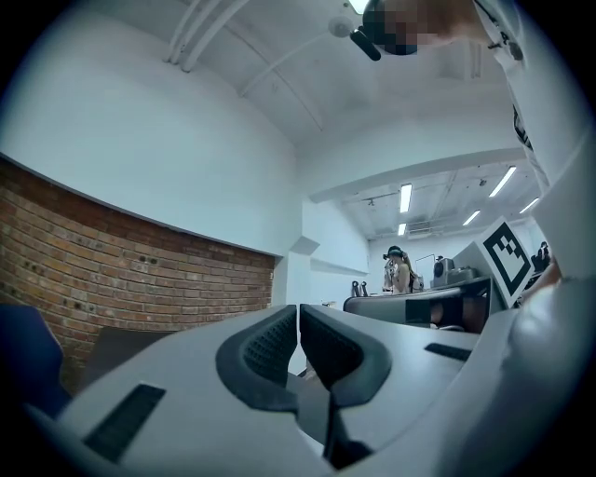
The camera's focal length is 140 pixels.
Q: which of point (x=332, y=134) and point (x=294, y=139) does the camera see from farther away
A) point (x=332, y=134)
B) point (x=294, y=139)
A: B
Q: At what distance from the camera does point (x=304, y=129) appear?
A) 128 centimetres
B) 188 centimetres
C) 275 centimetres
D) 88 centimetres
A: B
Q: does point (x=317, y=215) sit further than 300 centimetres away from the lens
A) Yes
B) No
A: B
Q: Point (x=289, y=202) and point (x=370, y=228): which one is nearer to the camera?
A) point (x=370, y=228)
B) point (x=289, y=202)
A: B
